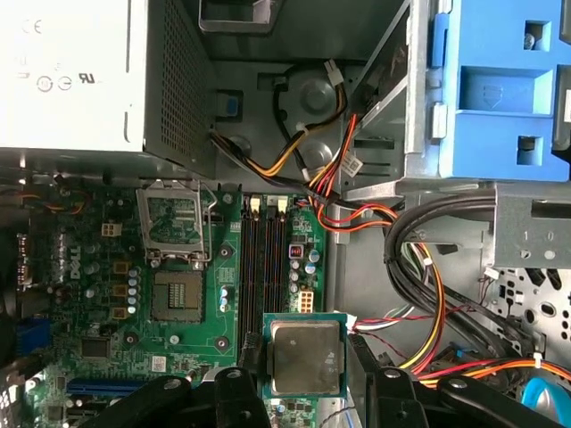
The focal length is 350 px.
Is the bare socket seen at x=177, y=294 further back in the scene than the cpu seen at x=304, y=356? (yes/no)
Yes
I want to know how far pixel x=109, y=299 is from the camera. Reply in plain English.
About 28.4 cm.
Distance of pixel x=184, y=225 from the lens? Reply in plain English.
28.4 cm from the camera.
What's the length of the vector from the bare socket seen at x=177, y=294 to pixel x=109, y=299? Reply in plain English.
My estimate is 5.5 cm.
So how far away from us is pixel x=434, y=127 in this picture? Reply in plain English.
About 13.8 cm from the camera.
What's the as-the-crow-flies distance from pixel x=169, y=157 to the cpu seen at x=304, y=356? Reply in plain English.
Just about 11.3 cm.
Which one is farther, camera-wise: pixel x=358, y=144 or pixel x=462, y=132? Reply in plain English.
Pixel x=358, y=144, by depth.
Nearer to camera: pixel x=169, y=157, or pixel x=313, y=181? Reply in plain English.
It's pixel x=169, y=157.
